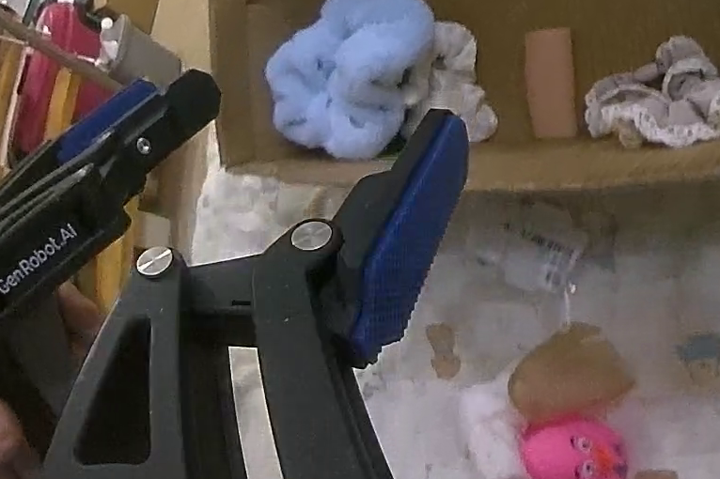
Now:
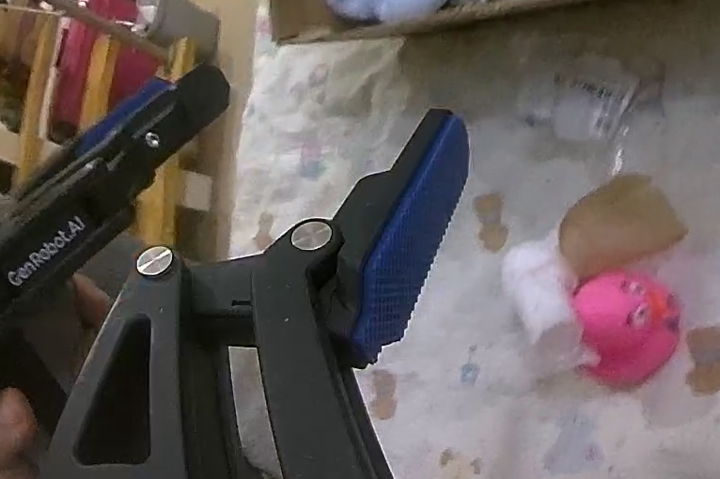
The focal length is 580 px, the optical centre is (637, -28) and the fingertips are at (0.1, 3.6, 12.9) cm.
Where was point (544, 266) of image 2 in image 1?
[495, 416]
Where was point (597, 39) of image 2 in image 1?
[547, 191]
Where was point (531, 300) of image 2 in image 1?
[482, 448]
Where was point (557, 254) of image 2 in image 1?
[507, 403]
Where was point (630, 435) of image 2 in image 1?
out of view
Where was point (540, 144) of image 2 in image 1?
[491, 285]
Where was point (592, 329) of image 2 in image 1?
[541, 476]
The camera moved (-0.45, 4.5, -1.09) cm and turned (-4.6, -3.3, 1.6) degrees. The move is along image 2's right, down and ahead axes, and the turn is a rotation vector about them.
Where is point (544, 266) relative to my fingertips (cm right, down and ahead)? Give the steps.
Match in image 1: (495, 416)
Lens distortion: too large to triangulate
Depth by eye: about 19.2 cm
Right of the camera: about -3.4 cm
Down from the camera: about 10.8 cm
From the fingertips = (right, down, depth) - fingertips = (-3.4, 10.8, 19.2) - (0.1, 3.6, 12.9) = (-3.5, 7.2, 6.3) cm
Between the fingers? no
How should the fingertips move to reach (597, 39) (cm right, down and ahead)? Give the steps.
Match in image 1: (547, 191)
Lens distortion: too large to triangulate
Depth by eye: about 25.6 cm
Right of the camera = (x - centre x) * depth / focal length = (597 - 637) * 25.6 / 580 = -1.8 cm
Down from the camera = (y - centre y) * depth / focal length = (39 - (-28)) * 25.6 / 580 = 3.0 cm
From the fingertips = (right, down, depth) - fingertips = (-1.8, 3.0, 25.6) - (0.1, 3.6, 12.9) = (-1.9, -0.6, 12.7) cm
Between the fingers? no
